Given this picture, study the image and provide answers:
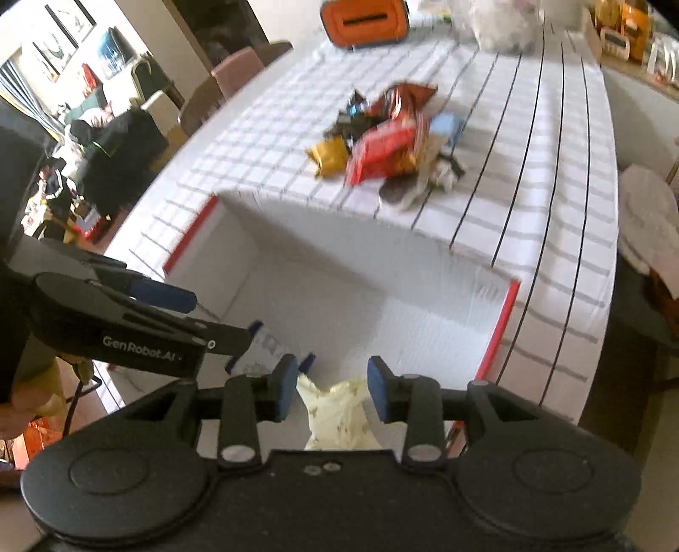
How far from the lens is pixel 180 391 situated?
8.0 centimetres

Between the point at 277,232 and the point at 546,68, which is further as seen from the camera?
the point at 546,68

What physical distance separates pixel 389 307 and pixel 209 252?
0.189 metres

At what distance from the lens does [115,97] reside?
156.8 centimetres

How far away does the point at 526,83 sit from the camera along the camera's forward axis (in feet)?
1.260

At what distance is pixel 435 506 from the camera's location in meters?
0.042

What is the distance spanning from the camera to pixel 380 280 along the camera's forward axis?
277 mm

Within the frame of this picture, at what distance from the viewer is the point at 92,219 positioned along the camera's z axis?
203.1 cm

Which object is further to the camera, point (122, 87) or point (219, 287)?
point (122, 87)

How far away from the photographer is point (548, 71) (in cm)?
38.7

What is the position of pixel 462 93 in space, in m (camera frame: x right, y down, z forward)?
(0.209, -0.318, 0.409)

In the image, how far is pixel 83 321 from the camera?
97mm

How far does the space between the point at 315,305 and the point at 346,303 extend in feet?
0.108

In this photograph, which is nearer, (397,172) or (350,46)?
(397,172)

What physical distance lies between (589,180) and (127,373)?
570mm

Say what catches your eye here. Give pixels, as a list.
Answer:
- yellow packet (340, 414)

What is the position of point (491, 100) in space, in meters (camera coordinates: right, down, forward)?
(0.247, -0.295, 0.386)

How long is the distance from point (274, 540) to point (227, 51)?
3.868 meters
